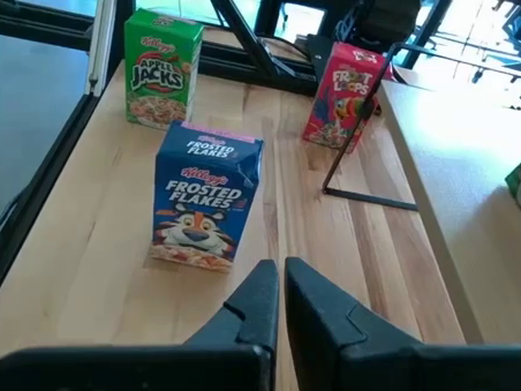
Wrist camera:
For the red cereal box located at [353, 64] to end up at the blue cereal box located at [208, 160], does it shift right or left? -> left
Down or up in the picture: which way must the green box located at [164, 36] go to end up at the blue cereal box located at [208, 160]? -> down
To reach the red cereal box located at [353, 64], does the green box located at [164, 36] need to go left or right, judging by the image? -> right
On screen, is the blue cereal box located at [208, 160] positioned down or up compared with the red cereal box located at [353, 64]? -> down
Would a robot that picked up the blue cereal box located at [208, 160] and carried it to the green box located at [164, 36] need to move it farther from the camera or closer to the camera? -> farther
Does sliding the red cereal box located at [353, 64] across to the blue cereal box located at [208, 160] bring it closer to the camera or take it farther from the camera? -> closer
